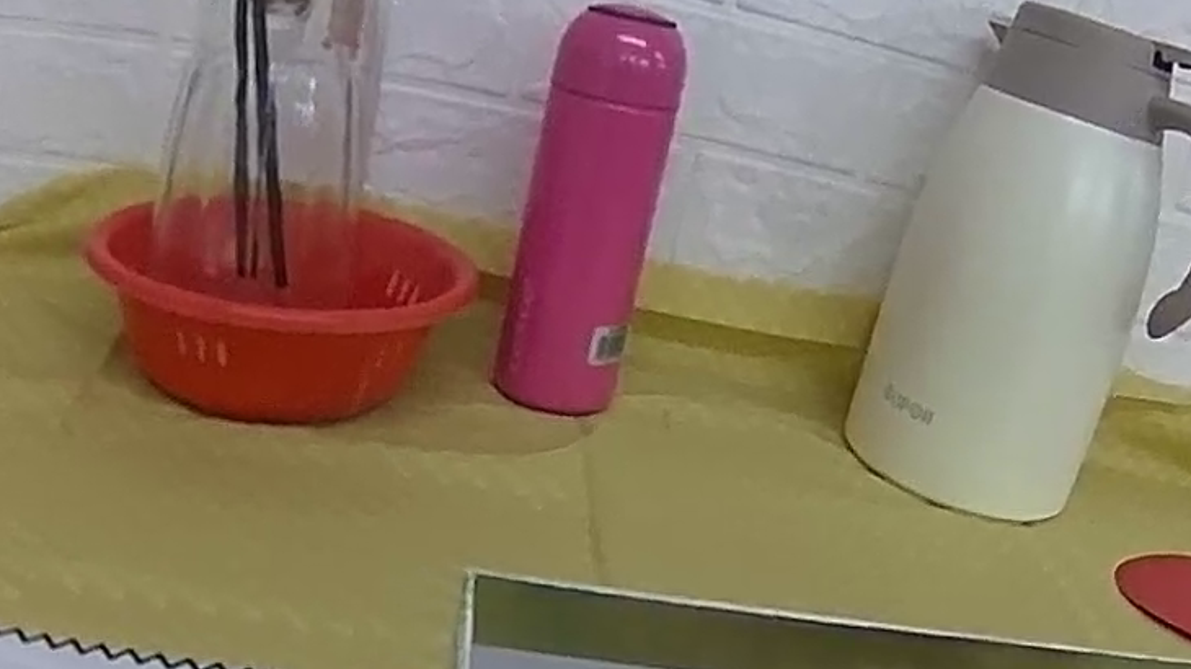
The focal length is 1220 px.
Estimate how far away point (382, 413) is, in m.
0.551
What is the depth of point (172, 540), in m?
0.410
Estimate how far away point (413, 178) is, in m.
0.632
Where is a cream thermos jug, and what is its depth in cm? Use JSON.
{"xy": [1022, 268], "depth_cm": 57.1}
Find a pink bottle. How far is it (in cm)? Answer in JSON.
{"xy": [614, 92], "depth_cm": 53.8}
